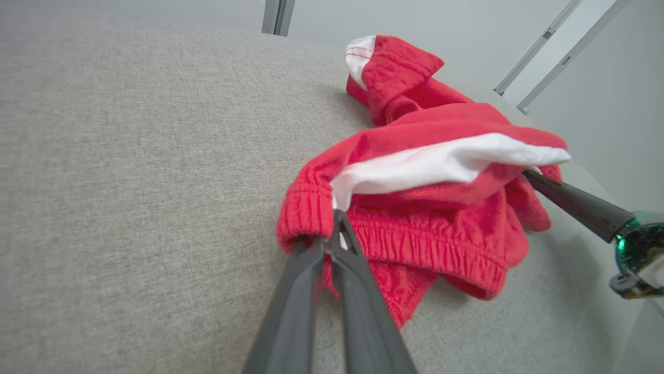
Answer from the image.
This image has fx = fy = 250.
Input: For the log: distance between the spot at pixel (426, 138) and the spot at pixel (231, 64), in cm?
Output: 18.9 centimeters.
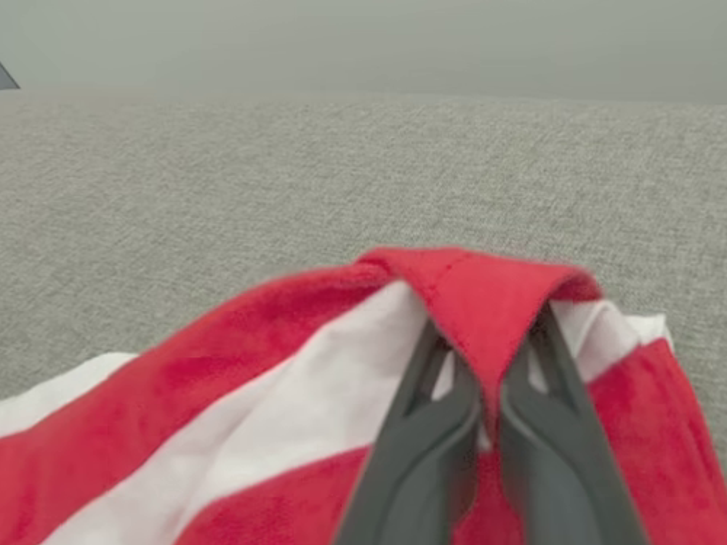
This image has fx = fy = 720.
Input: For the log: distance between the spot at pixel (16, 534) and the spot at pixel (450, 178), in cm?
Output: 13.9 centimeters.
